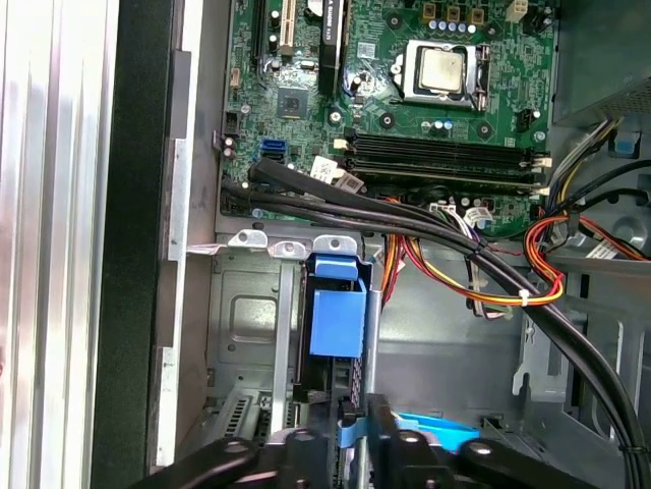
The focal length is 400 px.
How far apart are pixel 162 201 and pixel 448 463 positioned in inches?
4.74

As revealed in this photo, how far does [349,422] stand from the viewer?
15.6 cm

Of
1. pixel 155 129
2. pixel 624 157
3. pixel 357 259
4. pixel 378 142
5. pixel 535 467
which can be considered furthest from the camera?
pixel 624 157

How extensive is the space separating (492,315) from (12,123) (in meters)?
0.38

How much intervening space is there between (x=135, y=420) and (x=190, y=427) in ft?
0.47

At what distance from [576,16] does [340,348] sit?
30.8 cm

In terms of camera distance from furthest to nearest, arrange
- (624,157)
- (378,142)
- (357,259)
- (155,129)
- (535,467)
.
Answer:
(624,157)
(378,142)
(357,259)
(155,129)
(535,467)

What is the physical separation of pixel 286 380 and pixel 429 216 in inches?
5.31

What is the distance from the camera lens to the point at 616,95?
0.25 m

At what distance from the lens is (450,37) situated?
30.0cm

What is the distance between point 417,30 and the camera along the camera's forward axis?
0.30 metres

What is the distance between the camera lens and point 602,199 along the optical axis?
1.040ft

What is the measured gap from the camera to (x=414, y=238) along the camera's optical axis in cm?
24.6

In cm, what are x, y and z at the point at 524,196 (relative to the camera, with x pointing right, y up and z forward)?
(15.2, 4.1, 30.6)

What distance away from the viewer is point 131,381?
140 millimetres

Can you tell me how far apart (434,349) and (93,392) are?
271 millimetres

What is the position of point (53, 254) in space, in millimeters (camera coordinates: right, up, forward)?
(-210, -4, 307)

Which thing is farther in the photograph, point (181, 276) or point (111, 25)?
point (111, 25)

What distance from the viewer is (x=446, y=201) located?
28.6 cm

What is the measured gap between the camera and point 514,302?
22.1cm

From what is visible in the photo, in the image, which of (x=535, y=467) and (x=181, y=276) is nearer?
(x=535, y=467)

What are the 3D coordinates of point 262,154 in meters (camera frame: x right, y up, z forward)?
(-0.046, 0.069, 0.293)

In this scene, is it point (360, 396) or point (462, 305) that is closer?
point (360, 396)
